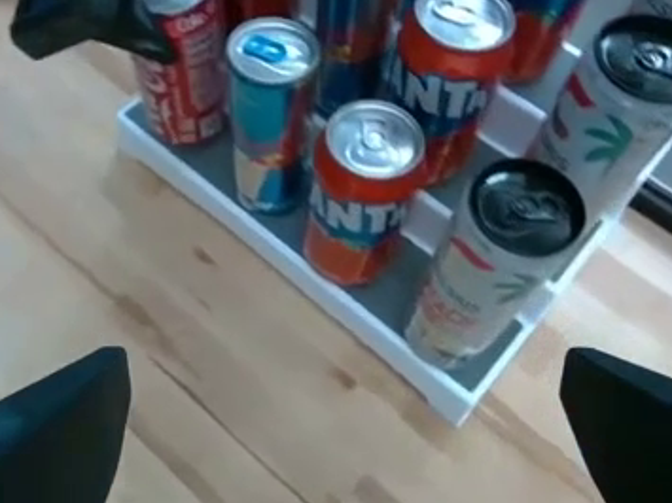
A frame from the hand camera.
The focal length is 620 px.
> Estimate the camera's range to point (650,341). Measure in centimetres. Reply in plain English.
The depth of point (650,341) is 47.4 cm.
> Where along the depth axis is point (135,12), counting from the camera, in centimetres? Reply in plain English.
The photo places point (135,12) at a depth of 33.8 cm.
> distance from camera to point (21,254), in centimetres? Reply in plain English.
The distance between the camera and point (21,254) comes out to 46.6 cm.
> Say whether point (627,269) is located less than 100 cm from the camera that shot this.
yes
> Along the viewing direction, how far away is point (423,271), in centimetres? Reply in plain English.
The camera is separated from point (423,271) by 44.1 cm.
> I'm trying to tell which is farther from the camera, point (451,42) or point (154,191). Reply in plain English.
Comparing point (154,191) and point (451,42), the more distant object is point (154,191).
